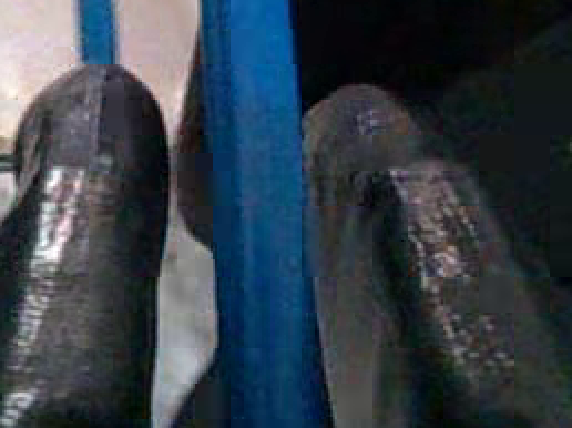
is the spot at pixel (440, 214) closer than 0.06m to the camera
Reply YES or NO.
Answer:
NO
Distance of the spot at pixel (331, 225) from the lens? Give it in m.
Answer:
0.086m
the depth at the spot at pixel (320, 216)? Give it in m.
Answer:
0.089m
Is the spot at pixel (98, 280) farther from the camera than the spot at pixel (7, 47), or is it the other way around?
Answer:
The spot at pixel (7, 47)
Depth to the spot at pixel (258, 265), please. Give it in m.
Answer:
0.086m
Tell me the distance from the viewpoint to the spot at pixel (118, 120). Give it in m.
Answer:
0.085m
